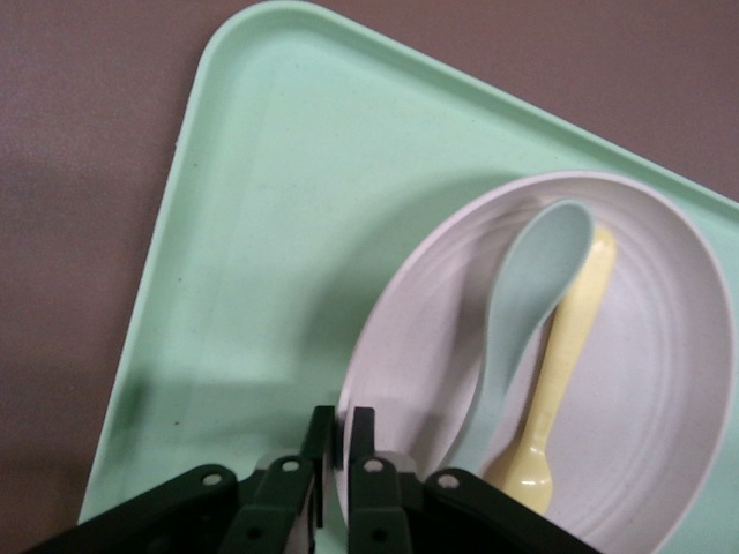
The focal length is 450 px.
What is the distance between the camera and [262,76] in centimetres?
15.7

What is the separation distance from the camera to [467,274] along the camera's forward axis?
182 mm

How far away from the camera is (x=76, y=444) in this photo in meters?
0.155

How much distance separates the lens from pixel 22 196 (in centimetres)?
14.3

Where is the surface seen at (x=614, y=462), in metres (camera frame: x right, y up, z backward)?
(0.116, -0.086, -0.212)

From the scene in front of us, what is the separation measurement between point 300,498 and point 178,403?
3.08 inches

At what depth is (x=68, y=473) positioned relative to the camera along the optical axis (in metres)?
0.155

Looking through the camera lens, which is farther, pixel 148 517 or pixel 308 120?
pixel 308 120

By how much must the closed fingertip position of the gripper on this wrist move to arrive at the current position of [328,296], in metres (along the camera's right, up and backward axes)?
(-0.007, 0.057, -0.008)

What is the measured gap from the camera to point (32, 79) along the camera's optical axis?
140 millimetres

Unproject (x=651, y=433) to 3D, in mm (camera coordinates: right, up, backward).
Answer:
(134, -73, -213)

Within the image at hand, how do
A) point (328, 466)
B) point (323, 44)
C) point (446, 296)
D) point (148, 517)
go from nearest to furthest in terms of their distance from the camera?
1. point (148, 517)
2. point (328, 466)
3. point (323, 44)
4. point (446, 296)

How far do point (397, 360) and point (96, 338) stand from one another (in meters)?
0.109

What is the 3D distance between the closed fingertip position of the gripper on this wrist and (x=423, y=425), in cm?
3.6

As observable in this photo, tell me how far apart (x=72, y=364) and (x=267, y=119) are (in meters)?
0.108

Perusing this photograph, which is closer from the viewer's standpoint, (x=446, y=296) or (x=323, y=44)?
(x=323, y=44)

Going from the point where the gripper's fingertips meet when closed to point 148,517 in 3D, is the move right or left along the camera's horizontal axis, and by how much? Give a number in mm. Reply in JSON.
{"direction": "left", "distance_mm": 38}

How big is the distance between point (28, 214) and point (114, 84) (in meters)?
0.051

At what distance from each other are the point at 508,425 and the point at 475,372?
32 mm

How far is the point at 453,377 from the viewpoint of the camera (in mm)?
187

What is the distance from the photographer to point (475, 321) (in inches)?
7.34

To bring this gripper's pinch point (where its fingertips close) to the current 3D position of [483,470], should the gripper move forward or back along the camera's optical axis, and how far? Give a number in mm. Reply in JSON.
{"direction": "forward", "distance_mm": 33}

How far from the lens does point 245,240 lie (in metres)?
0.161

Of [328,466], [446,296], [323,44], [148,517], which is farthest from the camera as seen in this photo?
[446,296]

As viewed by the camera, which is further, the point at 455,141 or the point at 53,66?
the point at 455,141

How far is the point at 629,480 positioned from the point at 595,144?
0.157 metres

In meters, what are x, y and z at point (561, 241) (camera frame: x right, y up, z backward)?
(0.075, 0.016, -0.178)
